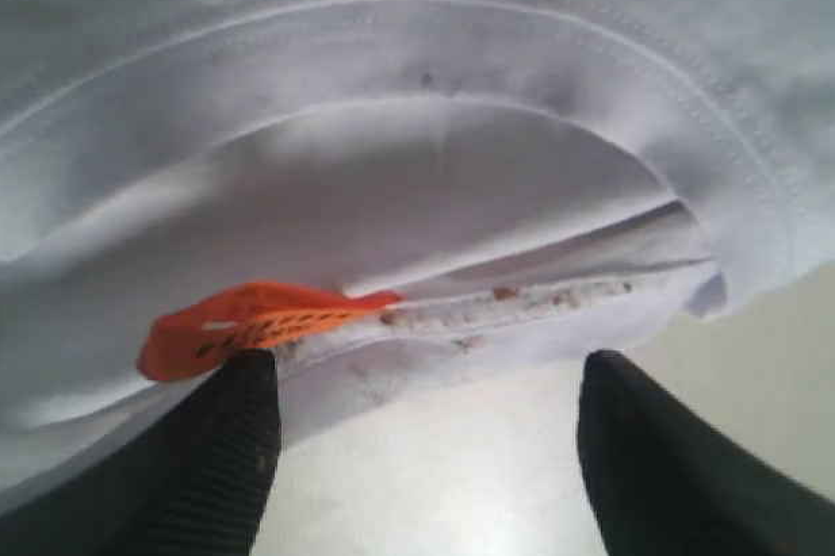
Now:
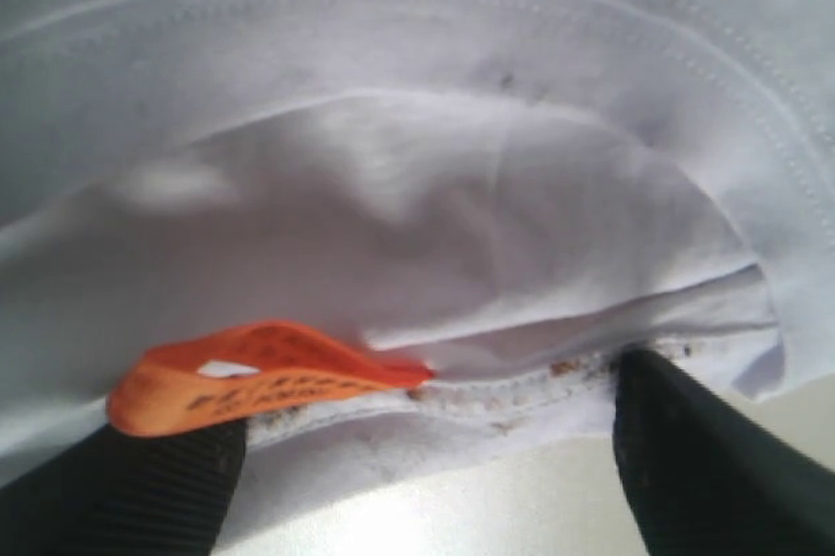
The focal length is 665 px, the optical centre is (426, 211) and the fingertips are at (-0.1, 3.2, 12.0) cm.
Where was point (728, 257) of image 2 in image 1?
[648, 196]
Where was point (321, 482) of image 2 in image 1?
[323, 410]
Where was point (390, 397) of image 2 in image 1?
[367, 325]
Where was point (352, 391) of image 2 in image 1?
[332, 321]
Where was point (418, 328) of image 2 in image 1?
[384, 273]
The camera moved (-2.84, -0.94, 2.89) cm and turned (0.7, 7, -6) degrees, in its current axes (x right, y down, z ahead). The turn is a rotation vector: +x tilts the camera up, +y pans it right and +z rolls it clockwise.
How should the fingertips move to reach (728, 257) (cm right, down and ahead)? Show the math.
In image 1: (648, 196)
Lens distortion: small
Corrected for the turn = (648, 196) rotated by (-0.7, -7, 6) degrees = (561, 223)
Shift in x = 561 - 728 = -167 px
Pixels from centre = 561 - 426 = 135 px
Depth = (focal length × move right - pixels from centre × move ahead) / shift = (665 × (-2.84) - 135 × 2.89) / (-167) = (-1888.6 - 390.15) / (-167) = -2278.75 / (-167) = 13.6 cm
Right of the camera = (x - centre x) × depth / focal length = (728 - 426) × 13.6 / 665 = 6.2 cm
Down from the camera = (y - centre y) × depth / focal length = (257 - 211) × 13.6 / 665 = 0.9 cm
From the fingertips = (right, down, depth) - fingertips = (6.2, 0.9, 13.6) - (-0.1, 3.2, 12.0) = (6.3, -2.3, 1.6) cm
Between the fingers? no
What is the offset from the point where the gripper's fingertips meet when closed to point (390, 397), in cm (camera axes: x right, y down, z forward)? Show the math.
In image 1: (367, 325)
Lens distortion: small
Corrected for the turn = (367, 325) rotated by (-0.7, -7, 6) degrees = (271, 324)
Shift in x = 271 - 390 = -119 px
Pixels from centre = 271 - 426 = -155 px
Depth = (focal length × move right - pixels from centre × move ahead) / shift = (665 × (-2.84) - (-155) × 2.89) / (-119) = (-1888.6 - (-447.95)) / (-119) = -1440.65 / (-119) = 12.1 cm
Right of the camera = (x - centre x) × depth / focal length = (390 - 426) × 12.1 / 665 = -0.7 cm
Down from the camera = (y - centre y) × depth / focal length = (397 - 211) × 12.1 / 665 = 3.4 cm
From the fingertips = (right, down, depth) - fingertips = (-0.7, 3.4, 12.1) - (-0.1, 3.2, 12.0) = (-0.6, 0.2, 0.1) cm
Between the fingers? yes
